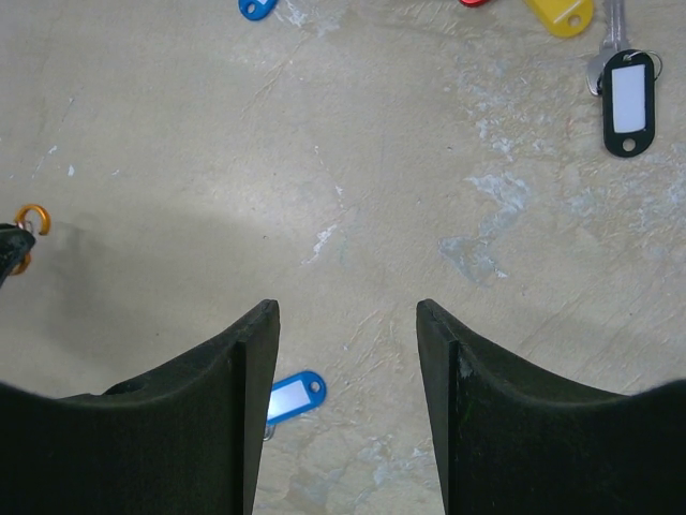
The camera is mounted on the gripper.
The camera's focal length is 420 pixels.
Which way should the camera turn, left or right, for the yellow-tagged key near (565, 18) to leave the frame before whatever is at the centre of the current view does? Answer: left
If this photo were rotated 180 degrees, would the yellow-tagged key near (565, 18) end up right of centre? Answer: no
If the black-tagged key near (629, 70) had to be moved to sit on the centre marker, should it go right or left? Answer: left
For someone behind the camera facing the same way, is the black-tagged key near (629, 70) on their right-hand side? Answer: yes
